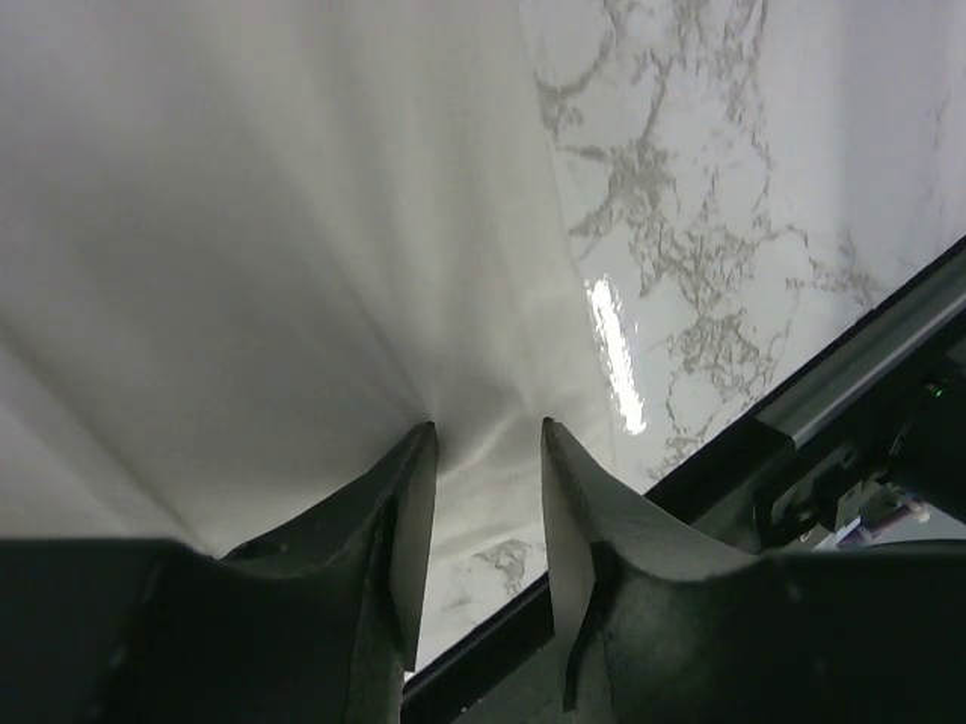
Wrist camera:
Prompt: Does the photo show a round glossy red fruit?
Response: no

